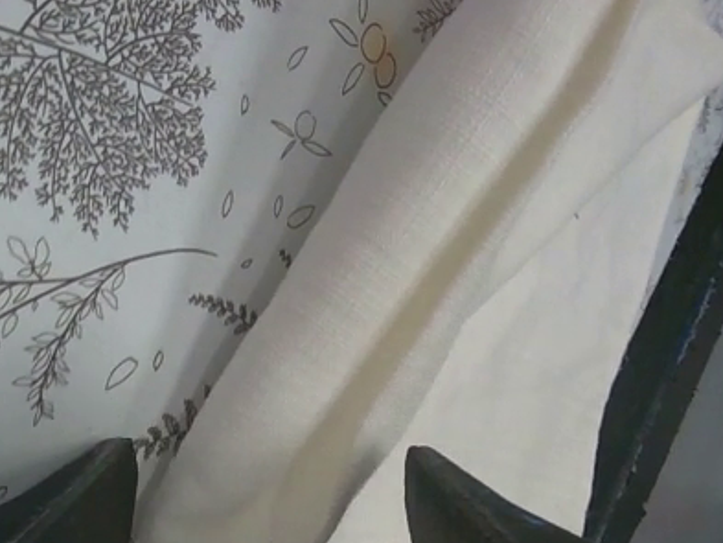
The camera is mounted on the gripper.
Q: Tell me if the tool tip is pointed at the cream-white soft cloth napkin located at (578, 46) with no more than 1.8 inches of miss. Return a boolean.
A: false
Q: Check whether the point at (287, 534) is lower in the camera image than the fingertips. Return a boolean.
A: true
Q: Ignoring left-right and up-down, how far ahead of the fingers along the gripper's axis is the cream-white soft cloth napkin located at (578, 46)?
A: ~2.2 inches
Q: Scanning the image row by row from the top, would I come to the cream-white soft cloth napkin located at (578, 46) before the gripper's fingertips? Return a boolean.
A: true
